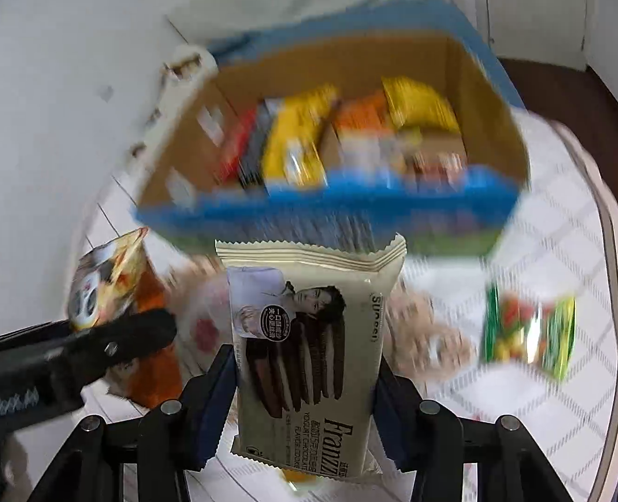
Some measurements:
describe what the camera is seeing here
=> A black gripper holds a cream snack packet over a white patterned tabletop, with an open box of colourful packets behind it and more packets lying around.
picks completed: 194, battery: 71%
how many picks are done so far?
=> 194 picks
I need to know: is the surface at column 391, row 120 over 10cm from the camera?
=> Yes.
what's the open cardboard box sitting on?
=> a table with a white patterned cover
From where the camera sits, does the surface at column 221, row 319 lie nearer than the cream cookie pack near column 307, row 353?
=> No.
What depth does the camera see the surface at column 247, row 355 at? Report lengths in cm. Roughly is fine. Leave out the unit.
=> 10
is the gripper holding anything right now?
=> Yes, it's holding a cream-coloured packet.
